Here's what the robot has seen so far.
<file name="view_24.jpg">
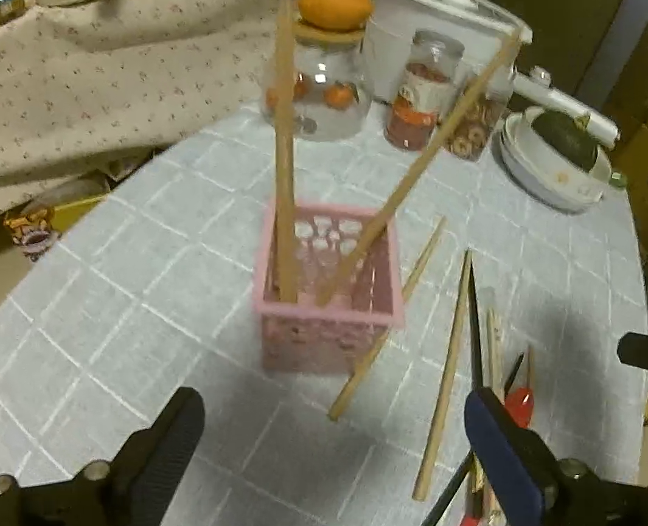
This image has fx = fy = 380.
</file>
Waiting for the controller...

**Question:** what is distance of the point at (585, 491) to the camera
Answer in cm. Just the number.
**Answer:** 5.6

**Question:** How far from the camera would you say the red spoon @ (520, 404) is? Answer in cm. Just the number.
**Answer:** 25.1

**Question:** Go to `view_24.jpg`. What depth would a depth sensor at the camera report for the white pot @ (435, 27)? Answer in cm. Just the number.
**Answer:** 36.4

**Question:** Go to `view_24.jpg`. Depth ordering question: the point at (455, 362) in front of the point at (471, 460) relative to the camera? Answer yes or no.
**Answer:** no

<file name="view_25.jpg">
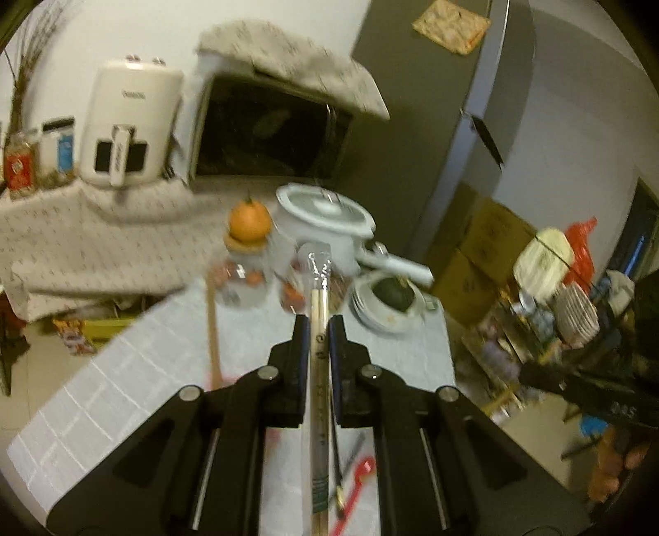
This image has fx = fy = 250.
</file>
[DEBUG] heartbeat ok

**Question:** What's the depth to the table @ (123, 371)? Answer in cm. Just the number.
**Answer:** 26.3

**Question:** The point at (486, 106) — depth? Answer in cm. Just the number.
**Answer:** 51.7

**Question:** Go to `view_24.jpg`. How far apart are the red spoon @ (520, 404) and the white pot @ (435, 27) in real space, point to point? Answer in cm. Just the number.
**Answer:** 40.6

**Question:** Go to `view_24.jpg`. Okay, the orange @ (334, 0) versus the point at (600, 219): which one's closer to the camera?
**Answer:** orange @ (334, 0)

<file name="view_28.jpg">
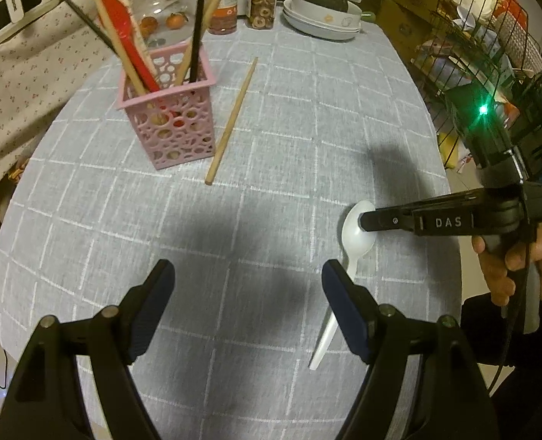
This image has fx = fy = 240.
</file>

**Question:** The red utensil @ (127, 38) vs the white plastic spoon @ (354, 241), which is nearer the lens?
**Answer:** red utensil

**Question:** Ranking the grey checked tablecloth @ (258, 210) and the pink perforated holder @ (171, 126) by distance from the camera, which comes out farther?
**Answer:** grey checked tablecloth

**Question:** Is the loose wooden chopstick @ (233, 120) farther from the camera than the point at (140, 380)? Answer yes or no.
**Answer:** yes

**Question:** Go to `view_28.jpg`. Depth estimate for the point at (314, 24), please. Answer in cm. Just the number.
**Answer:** 32.2

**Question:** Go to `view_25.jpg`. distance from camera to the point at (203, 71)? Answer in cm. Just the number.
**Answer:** 43.5

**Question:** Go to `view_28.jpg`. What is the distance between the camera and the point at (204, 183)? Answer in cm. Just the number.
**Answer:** 21.9

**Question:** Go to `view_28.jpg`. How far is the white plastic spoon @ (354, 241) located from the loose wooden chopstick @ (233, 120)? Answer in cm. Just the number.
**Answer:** 18.1

